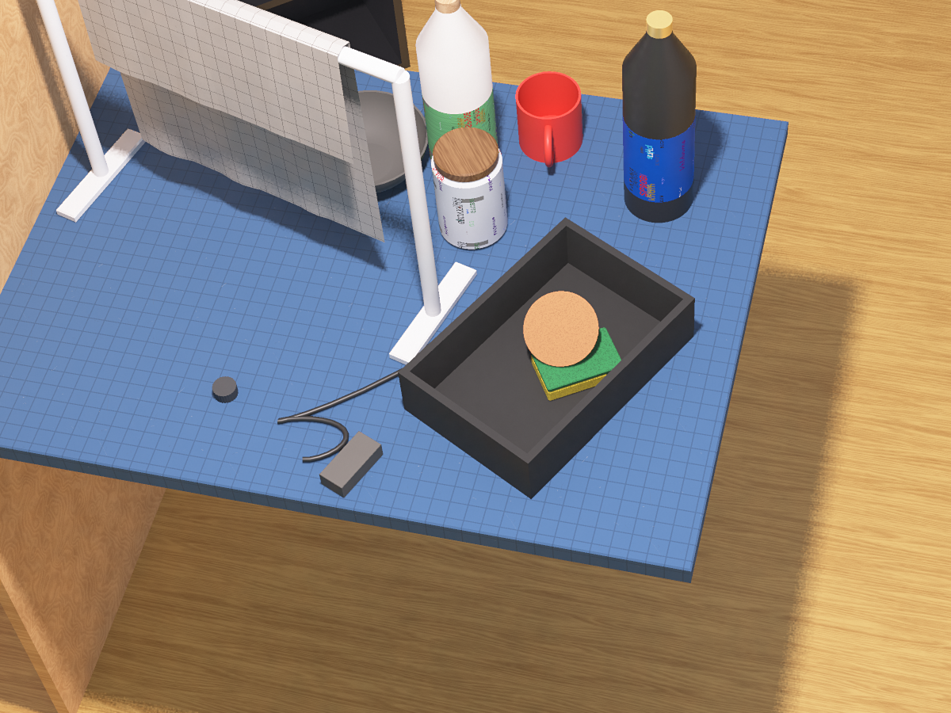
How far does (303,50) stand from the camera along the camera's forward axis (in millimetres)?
2180

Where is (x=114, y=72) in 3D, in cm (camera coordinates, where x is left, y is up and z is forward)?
(49.5, 39.0, 277.2)

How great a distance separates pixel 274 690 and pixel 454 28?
113.7 cm

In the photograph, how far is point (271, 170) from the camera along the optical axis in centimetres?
246.0

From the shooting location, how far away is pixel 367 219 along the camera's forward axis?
242.5 centimetres

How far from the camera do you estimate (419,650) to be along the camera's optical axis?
306.1 cm

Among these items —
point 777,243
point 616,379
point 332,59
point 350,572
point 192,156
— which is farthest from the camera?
point 777,243

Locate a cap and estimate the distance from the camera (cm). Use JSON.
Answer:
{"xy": [225, 390], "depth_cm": 242.0}

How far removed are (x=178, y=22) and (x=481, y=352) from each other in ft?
1.746

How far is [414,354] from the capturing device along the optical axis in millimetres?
2436

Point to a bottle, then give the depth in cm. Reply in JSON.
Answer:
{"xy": [658, 123], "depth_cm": 239.9}

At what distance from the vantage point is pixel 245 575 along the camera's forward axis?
3.161 metres

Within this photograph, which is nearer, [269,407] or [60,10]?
[269,407]

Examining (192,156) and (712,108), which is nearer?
(192,156)

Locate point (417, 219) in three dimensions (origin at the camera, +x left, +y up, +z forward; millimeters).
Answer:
(67, 158, 2319)

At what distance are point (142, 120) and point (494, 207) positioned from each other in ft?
1.498

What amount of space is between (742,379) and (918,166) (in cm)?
56.1

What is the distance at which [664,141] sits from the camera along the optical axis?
95.43 inches

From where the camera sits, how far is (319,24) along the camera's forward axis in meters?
3.853
